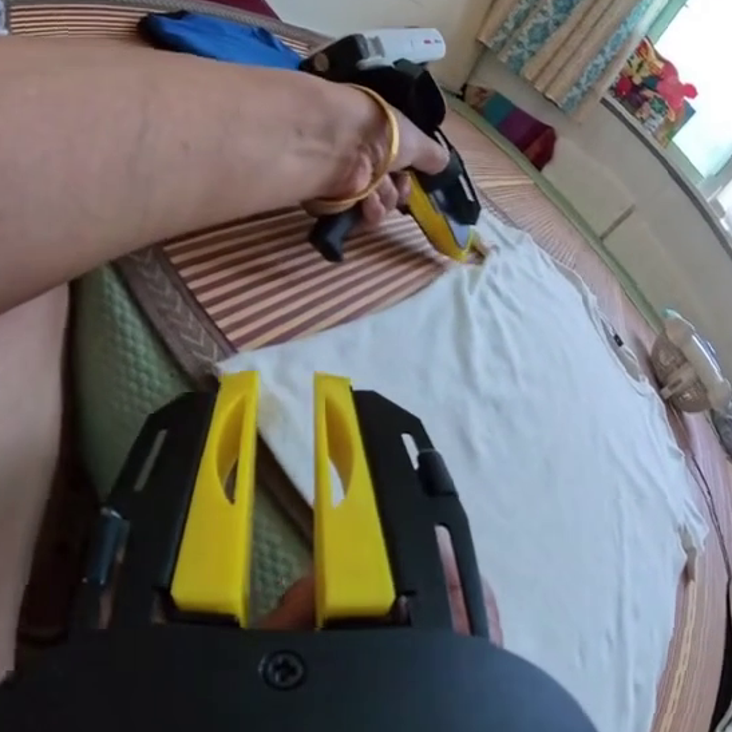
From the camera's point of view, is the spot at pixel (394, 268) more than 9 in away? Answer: Yes.
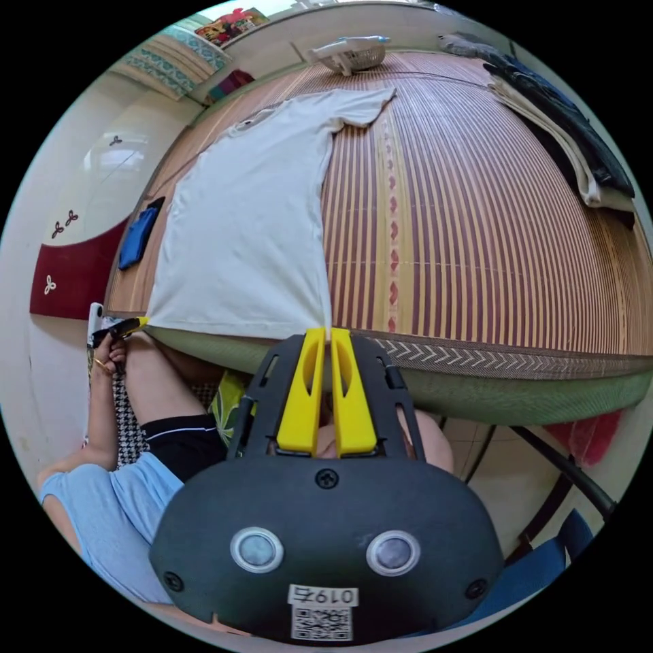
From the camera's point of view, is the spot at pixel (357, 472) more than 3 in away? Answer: No.
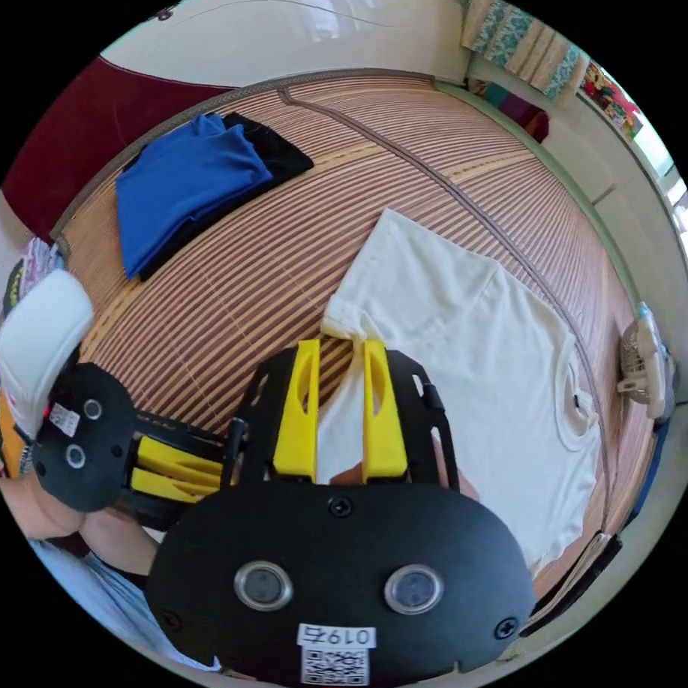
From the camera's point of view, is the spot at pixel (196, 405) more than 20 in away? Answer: No.
